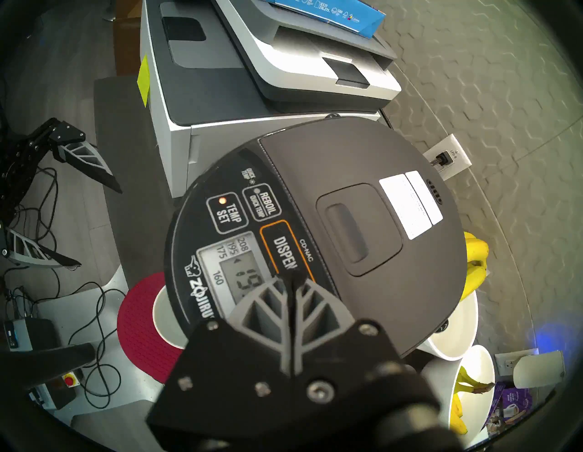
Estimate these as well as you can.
**Question:** By how much does the camera's distance to the spot at (291, 87) exceed its distance to the spot at (305, 239) in cm? Leave out the unit.
**Answer:** 12.5

**Question:** Can you estimate how far the button at pixel (285, 252) is from the spot at (291, 87) in cm? Leave out the unit.
**Answer:** 22.3

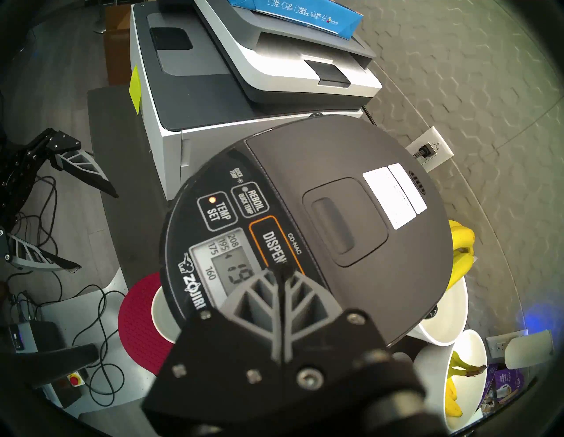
**Question:** By how much does the camera's distance to the spot at (104, 171) exceed its distance to the spot at (203, 271) in cm? Leave out the unit.
**Answer:** 29.1

**Question:** Can you estimate how far the spot at (164, 115) is from the DISPENSE button at pixel (271, 241) in cm? Leave out the unit.
**Answer:** 23.5

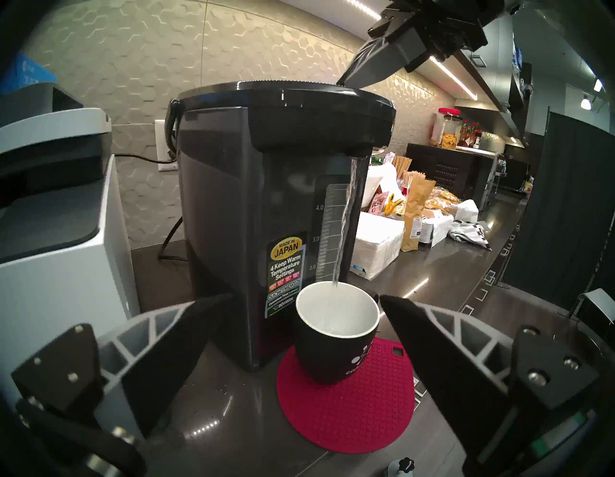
**Question:** Can you estimate how far the cup at pixel (333, 346) is from the spot at (160, 228) in cm? Leave out the unit.
**Answer:** 54.6

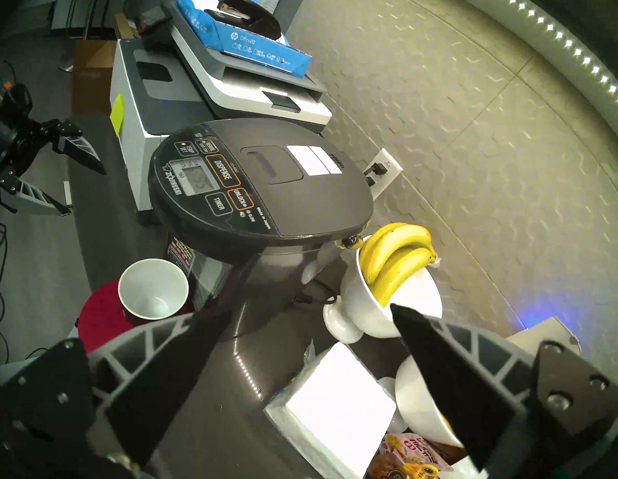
**Question:** Can you estimate how far the spot at (280, 159) is from the button at pixel (223, 169) in cm? Leave out the unit.
**Answer:** 7.4

